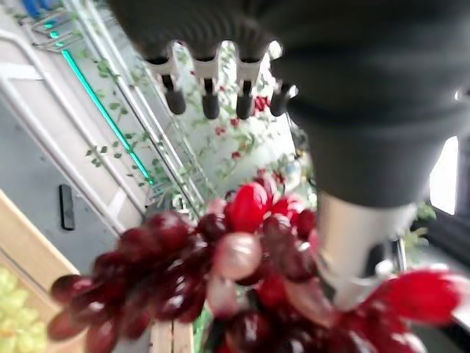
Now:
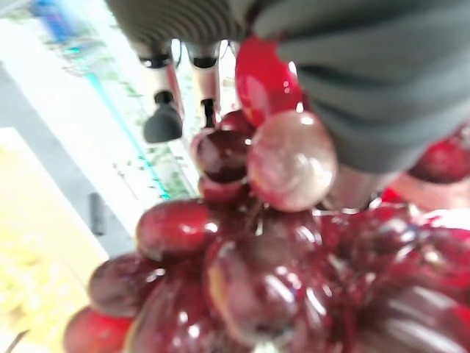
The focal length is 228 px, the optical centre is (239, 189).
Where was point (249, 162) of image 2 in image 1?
moved
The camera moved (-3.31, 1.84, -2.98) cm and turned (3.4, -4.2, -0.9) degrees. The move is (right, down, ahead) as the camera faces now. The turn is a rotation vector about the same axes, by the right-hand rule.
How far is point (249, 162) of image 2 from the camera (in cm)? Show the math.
Match in image 1: it moved, so can't triangulate
Depth by eye: about 7.8 cm
